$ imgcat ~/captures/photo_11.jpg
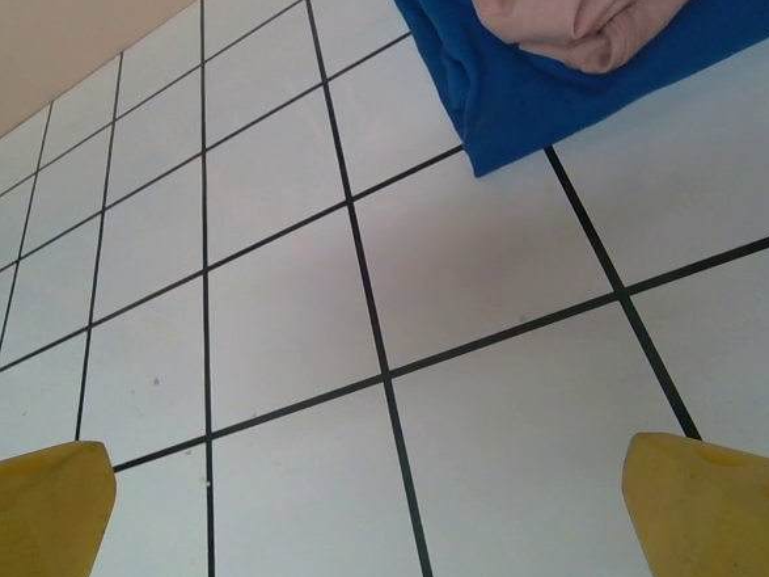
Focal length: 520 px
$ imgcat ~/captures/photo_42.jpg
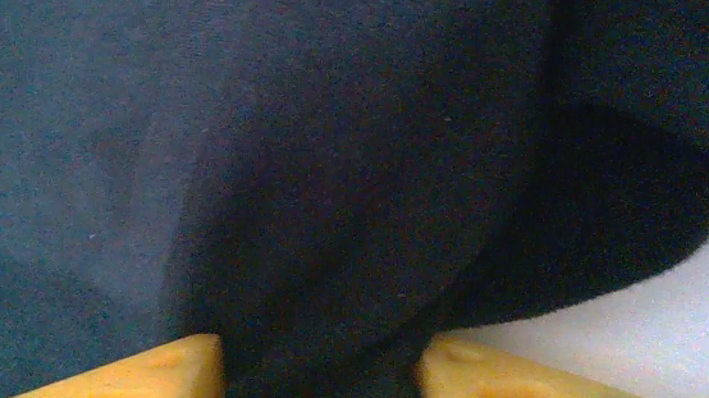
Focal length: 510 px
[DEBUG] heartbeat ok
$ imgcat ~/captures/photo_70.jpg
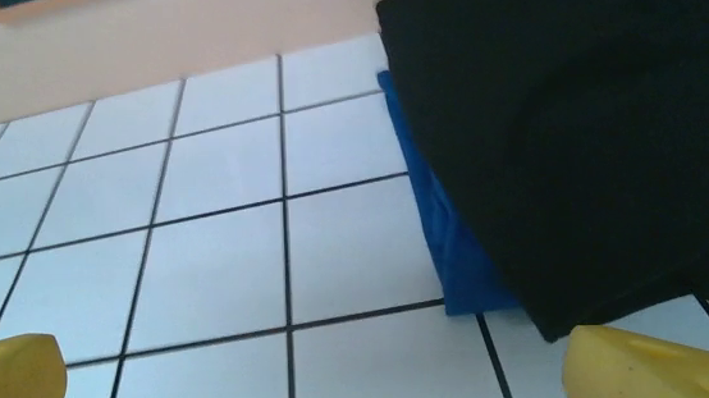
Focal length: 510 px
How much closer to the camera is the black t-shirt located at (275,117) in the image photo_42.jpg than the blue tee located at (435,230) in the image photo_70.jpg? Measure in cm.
19.1 cm
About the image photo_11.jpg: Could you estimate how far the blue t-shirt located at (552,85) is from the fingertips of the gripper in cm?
19.3 cm
